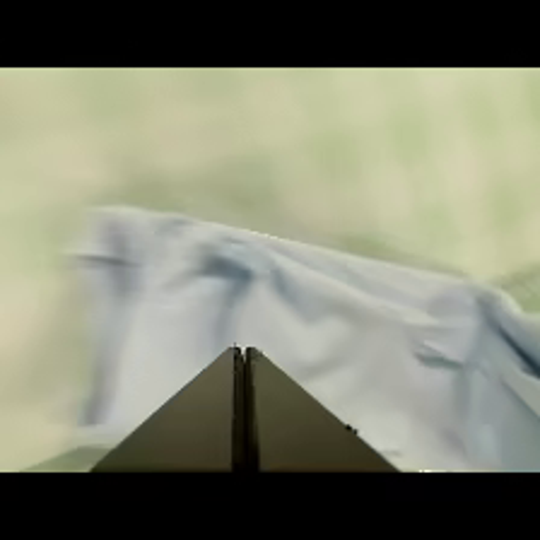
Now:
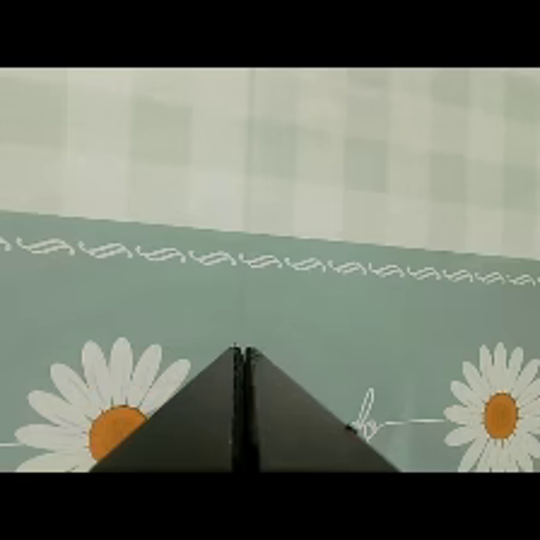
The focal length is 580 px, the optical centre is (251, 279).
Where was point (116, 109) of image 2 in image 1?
out of view
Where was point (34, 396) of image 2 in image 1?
out of view
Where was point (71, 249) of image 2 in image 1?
out of view
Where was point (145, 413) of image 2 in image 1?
out of view
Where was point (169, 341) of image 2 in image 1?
out of view
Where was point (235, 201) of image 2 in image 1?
[43, 431]
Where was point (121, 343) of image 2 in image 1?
out of view
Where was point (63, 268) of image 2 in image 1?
out of view
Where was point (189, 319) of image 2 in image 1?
out of view
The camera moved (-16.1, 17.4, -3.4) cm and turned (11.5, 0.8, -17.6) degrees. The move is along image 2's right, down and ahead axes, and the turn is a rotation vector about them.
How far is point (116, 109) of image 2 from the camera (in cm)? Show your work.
Same point in image 1: out of view, so can't triangulate
Depth ≈ 34.9 cm
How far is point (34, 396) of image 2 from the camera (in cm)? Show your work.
Same point in image 1: out of view, so can't triangulate
Depth ≈ 33.1 cm
